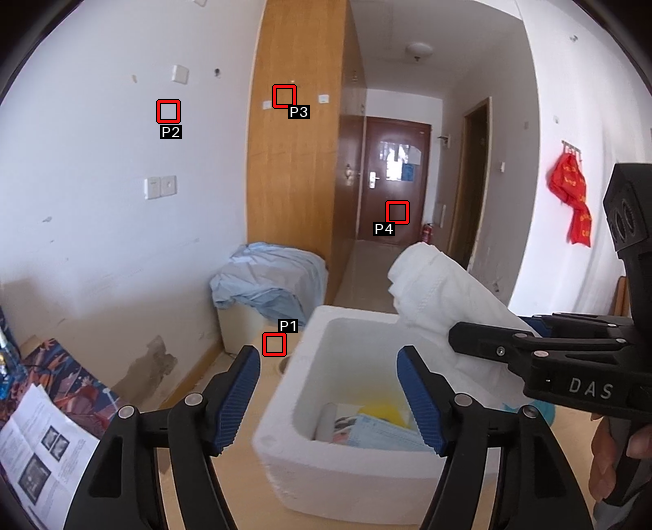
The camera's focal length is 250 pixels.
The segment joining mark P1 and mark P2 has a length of 106 centimetres.
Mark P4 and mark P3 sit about 286 centimetres from each other.
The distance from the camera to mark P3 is 120 centimetres.
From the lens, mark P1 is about 45 centimetres away.
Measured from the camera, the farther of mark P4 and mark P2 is mark P4.
